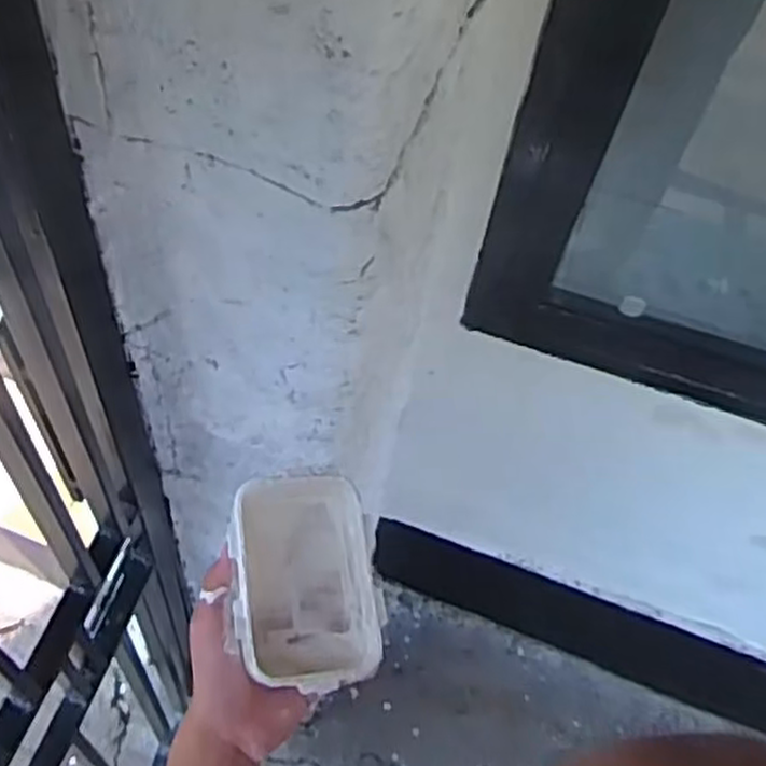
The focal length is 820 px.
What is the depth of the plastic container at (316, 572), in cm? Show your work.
Edges: (306, 475), (306, 696)
True size ≈ 15.8 cm
Size in the image = 696 − 475 = 221 px
Distance from the camera = focal length × true size / size in the image = 820 × 15.8 / 221 = 58.6 cm
